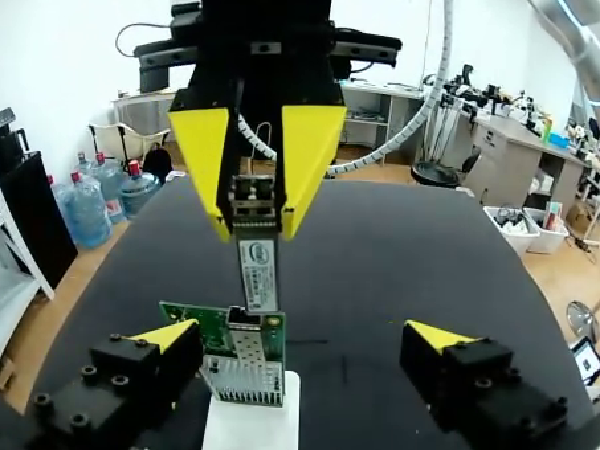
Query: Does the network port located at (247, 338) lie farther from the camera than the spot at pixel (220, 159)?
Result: yes
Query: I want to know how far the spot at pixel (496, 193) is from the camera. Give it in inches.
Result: 61.7 in
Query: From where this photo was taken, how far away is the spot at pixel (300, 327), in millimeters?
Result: 291 mm
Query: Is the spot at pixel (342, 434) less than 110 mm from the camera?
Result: no
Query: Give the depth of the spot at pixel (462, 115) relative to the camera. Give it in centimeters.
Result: 177.9 cm
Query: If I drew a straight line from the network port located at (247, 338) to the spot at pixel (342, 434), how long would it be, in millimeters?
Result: 153 mm
